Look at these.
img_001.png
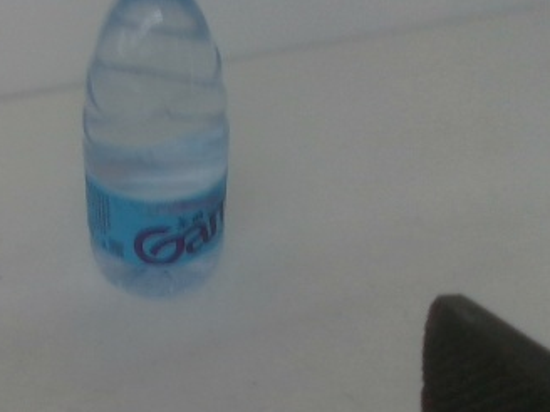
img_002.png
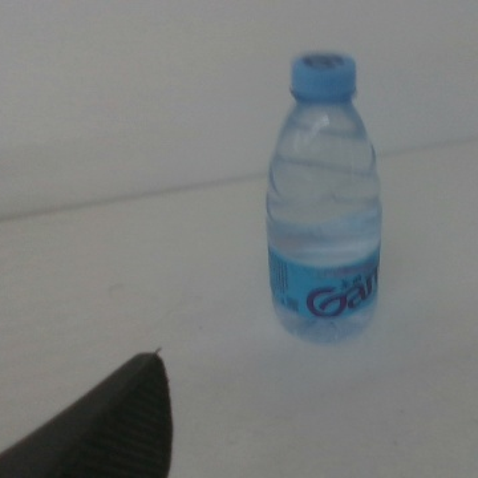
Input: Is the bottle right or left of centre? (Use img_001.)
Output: Left.
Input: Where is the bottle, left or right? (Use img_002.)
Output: Right.
